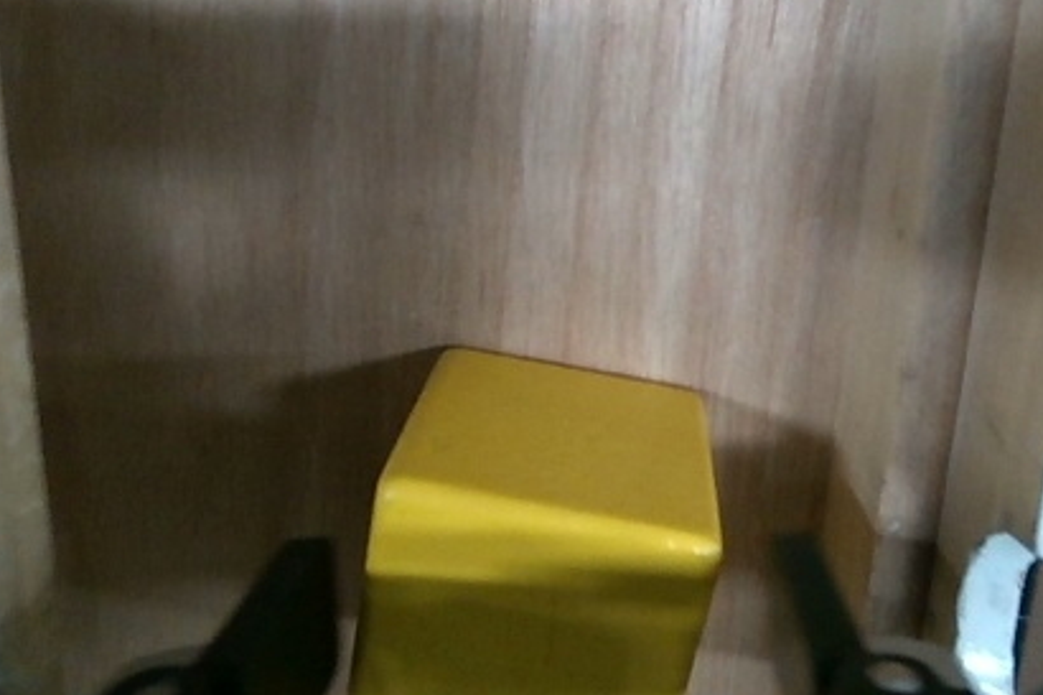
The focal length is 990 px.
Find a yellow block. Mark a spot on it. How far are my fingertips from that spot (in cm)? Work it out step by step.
Where the fingertips would meet: at (552, 571), depth ≈ 16.4 cm
Yellow block: at (545, 546), depth ≈ 13.4 cm
Ahead = object depth - fingertip depth = 13.4 - 16.4 = -3.0 cm
Right of the fingertips ≈ 0.1 cm
Down from the fingertips ≈ -1.4 cm
Straight-line distance = √(ahead² + right² + down²) = √((-3.0)² + 0.1² + (-1.4)²) = 3.3 cm
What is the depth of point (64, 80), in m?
0.18
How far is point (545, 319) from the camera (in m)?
0.18
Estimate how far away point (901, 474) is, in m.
0.15
